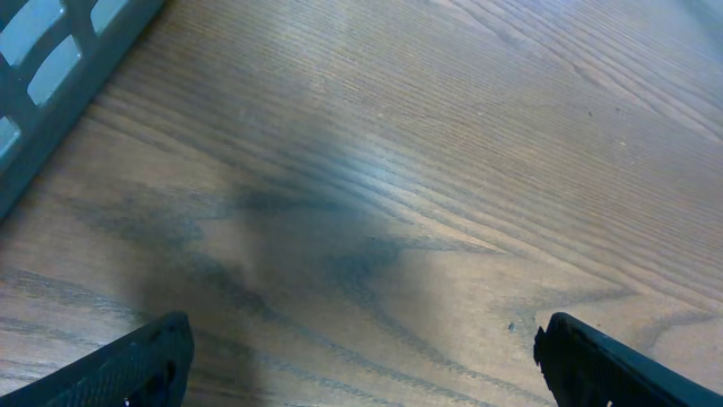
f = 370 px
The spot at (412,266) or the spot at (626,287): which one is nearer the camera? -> It's the spot at (412,266).
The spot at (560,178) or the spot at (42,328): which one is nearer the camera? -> It's the spot at (42,328).
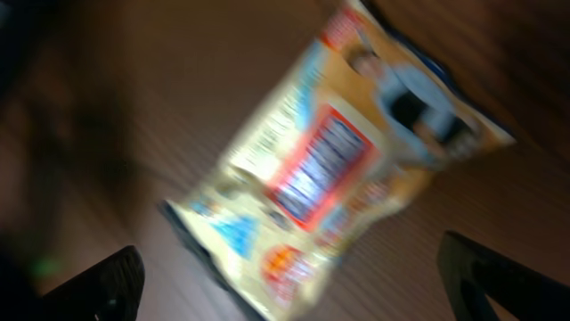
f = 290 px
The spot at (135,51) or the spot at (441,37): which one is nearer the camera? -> It's the spot at (441,37).
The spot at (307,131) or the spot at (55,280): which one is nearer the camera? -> It's the spot at (307,131).
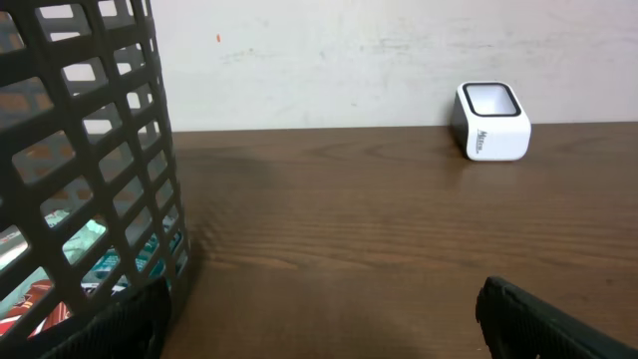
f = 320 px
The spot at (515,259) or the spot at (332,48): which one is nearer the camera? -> It's the spot at (515,259).
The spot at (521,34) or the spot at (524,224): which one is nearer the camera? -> It's the spot at (524,224).
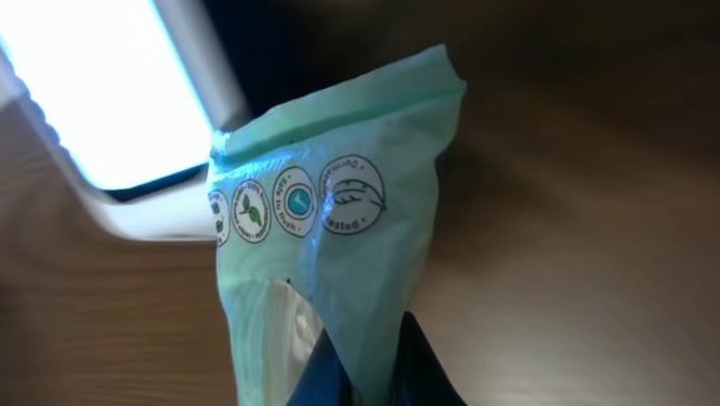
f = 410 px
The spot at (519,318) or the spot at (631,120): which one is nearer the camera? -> It's the spot at (631,120).
